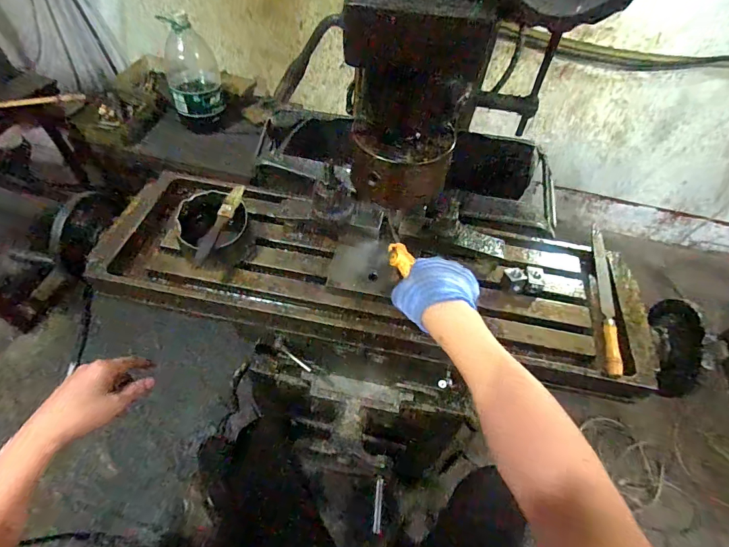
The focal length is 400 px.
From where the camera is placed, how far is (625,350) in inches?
22.05

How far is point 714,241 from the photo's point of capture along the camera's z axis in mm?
1848

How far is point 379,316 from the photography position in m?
0.563

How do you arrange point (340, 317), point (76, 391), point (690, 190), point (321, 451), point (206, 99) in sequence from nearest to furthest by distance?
point (76, 391) < point (340, 317) < point (321, 451) < point (206, 99) < point (690, 190)

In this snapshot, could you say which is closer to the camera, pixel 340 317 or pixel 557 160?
pixel 340 317

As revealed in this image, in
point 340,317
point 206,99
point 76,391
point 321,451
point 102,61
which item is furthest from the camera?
point 102,61

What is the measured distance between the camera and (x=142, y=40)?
5.697ft

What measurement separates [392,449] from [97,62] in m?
2.197

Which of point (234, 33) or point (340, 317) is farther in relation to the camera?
point (234, 33)

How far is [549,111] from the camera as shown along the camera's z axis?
1604 mm

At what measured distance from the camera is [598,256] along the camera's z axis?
0.650 m

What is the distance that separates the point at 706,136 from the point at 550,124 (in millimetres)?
554

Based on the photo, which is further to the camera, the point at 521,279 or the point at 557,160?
the point at 557,160

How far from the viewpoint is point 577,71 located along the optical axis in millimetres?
1469

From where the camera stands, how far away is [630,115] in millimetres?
1531

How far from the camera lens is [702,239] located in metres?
1.849

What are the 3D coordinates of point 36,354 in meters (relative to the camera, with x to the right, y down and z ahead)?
(-1.243, 0.307, 1.518)

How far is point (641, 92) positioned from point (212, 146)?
162.3 cm

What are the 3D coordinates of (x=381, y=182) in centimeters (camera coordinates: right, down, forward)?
(2.6, -13.4, 58.8)

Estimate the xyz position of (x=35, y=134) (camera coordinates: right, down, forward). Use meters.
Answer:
(-1.137, -0.480, 1.378)

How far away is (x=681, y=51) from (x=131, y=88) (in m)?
2.132

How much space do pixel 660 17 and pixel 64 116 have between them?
204.3 centimetres

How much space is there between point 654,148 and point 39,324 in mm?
2427
